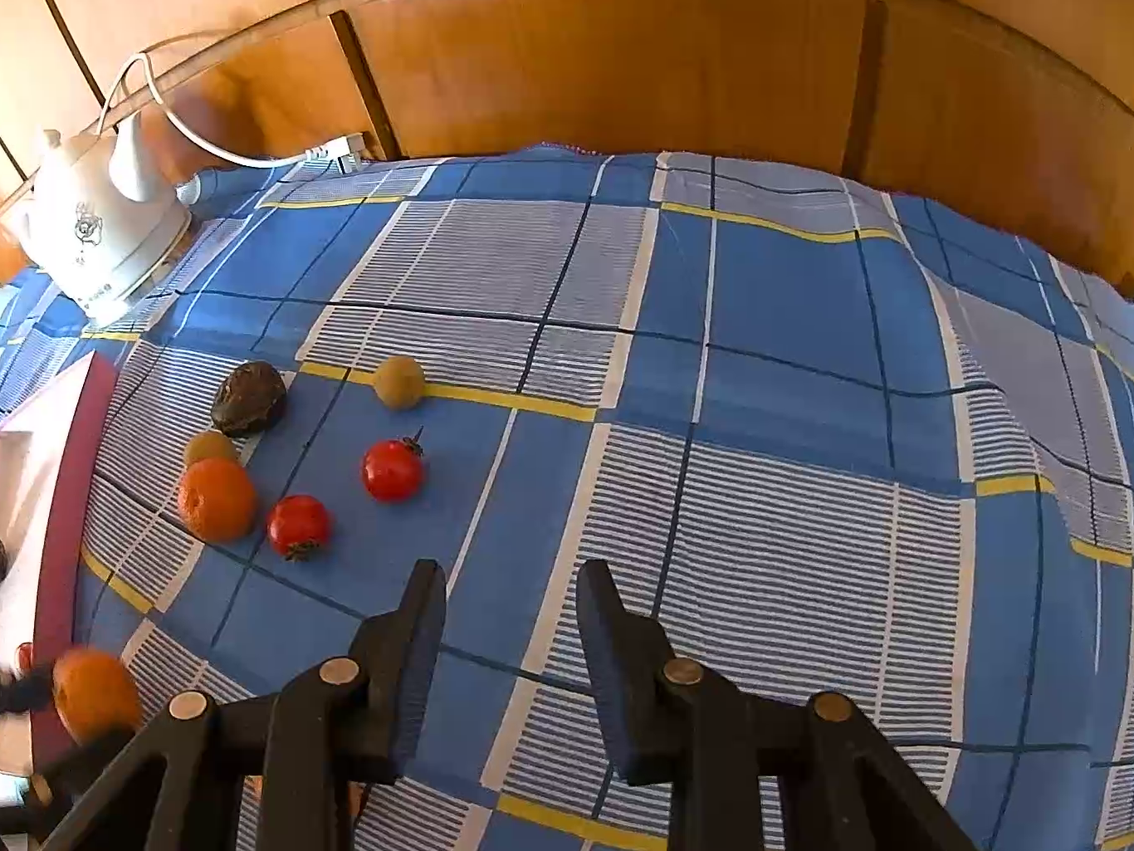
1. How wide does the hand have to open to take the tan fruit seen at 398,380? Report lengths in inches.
1 in
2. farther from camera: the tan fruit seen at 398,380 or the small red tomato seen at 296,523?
the tan fruit
